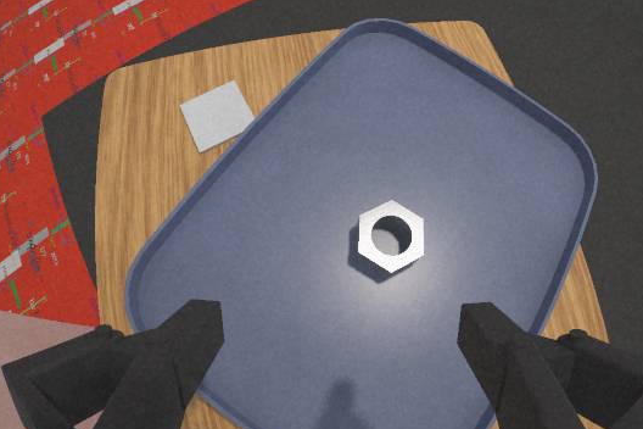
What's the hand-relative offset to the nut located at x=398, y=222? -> Right 1.4 inches; up 0.1 inches; forward 5.3 inches
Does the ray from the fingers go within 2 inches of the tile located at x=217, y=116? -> Nope
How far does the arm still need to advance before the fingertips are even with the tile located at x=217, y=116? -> 6.9 inches
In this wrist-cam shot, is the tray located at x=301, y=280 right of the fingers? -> Nope
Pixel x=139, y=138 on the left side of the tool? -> Yep
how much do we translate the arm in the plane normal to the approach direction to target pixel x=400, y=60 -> Right 1.9 inches; up 4.7 inches
